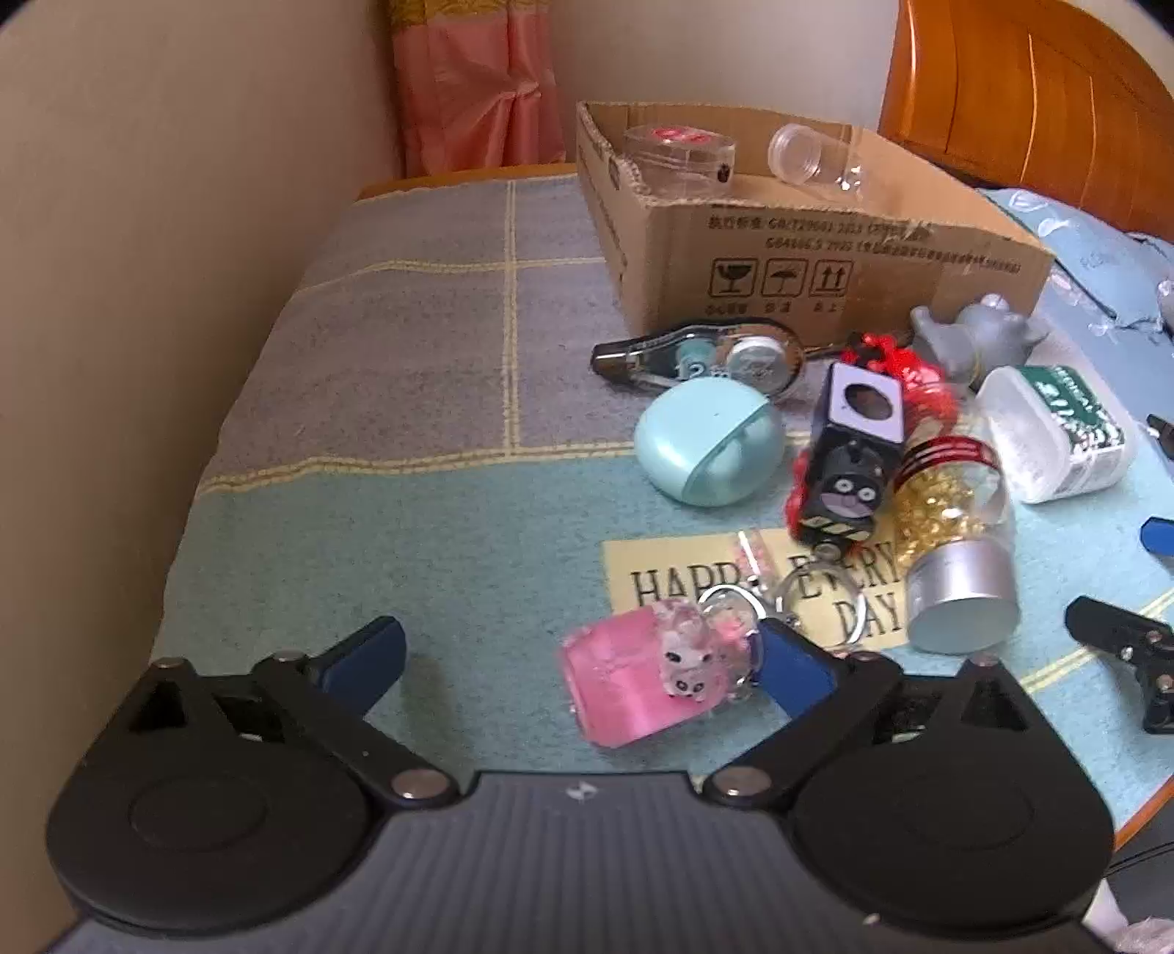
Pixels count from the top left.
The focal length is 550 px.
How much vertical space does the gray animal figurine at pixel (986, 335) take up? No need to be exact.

5 cm

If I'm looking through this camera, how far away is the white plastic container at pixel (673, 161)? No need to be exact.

31 cm

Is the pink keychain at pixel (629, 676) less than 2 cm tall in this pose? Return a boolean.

False

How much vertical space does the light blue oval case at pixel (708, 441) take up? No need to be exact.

2 cm

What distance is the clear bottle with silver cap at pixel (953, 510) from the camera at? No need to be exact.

14 cm

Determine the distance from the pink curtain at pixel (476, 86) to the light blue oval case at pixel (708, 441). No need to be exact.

70 cm

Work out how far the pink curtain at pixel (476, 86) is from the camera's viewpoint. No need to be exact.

58 cm

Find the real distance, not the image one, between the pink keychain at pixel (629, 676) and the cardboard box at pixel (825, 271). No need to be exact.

18 cm

